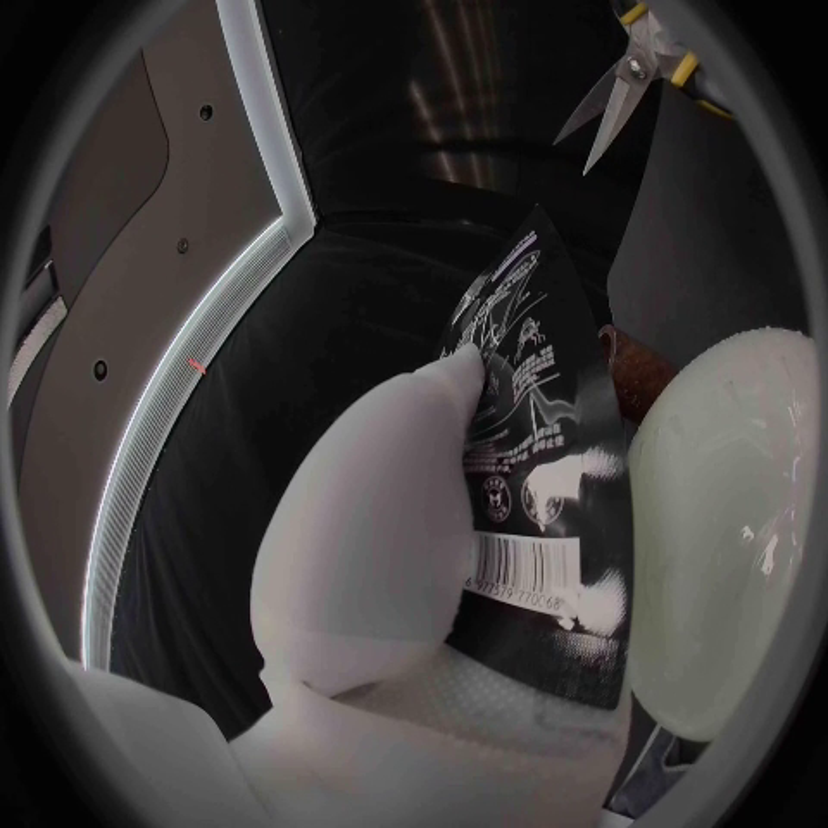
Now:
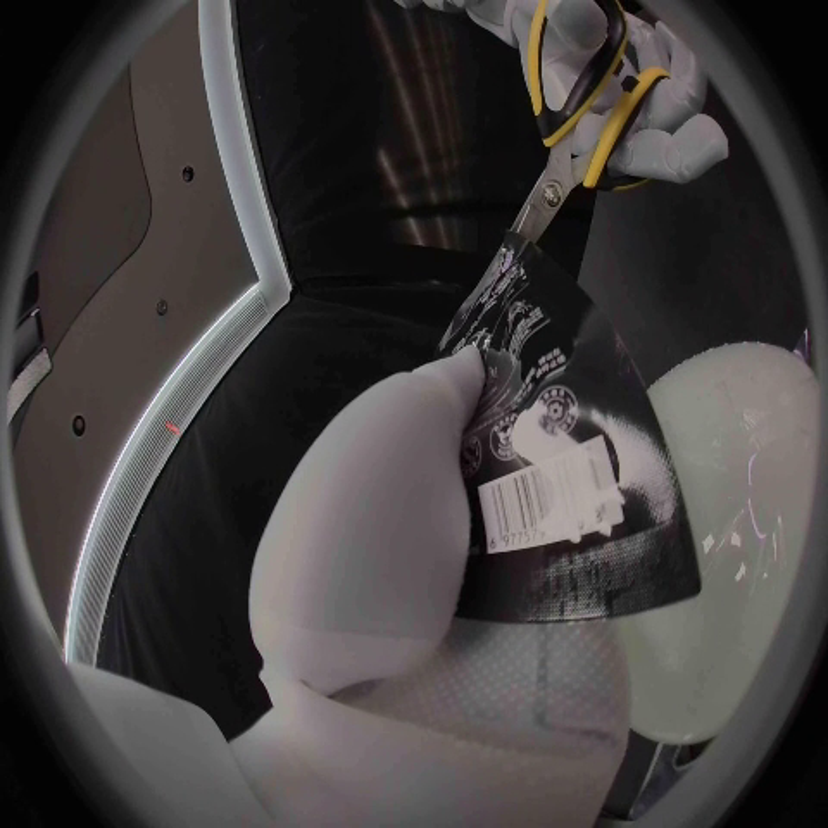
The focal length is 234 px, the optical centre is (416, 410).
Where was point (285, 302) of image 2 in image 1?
[309, 237]
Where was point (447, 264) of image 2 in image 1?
[480, 204]
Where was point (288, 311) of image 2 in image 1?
[313, 245]
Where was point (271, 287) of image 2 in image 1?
[295, 221]
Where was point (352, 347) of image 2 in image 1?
[378, 283]
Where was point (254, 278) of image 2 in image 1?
[277, 212]
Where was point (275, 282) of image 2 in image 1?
[298, 216]
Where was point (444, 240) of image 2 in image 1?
[477, 178]
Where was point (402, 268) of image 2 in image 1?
[432, 204]
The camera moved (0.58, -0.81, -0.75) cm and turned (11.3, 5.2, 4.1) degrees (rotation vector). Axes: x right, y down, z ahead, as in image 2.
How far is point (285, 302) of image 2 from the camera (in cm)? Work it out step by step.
In image 1: (309, 237)
Lens distortion: too large to triangulate
Depth by eye: about 124.5 cm
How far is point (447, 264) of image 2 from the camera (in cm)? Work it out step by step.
In image 1: (480, 204)
Lens distortion: too large to triangulate
Depth by eye: about 98.6 cm
